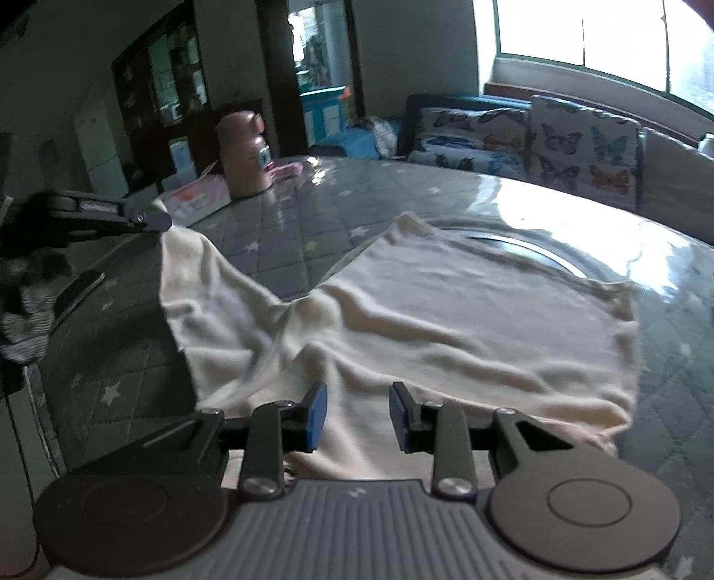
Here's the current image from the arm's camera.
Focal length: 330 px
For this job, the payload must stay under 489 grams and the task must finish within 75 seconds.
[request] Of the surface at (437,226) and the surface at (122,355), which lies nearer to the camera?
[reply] The surface at (122,355).
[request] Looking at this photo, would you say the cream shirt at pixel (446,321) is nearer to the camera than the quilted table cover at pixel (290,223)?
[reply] Yes.
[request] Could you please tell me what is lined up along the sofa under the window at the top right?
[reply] Cushions, some with butterfly patterns
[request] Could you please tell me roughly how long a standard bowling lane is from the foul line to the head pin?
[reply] About 18 metres (60 feet)
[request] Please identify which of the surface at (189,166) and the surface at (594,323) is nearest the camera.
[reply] The surface at (594,323).
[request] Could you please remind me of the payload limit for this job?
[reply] Under 489 grams
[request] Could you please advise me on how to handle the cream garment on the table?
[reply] Grip the fabric gently by an edge and lift it slowly so that it doesn't snag or bunch up.
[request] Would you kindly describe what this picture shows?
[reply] A cream long-sleeved garment lies spread on a table with a grey quilted, star-patterned cover, with black grippers in the foreground and a sofa with cushions by a window behind.
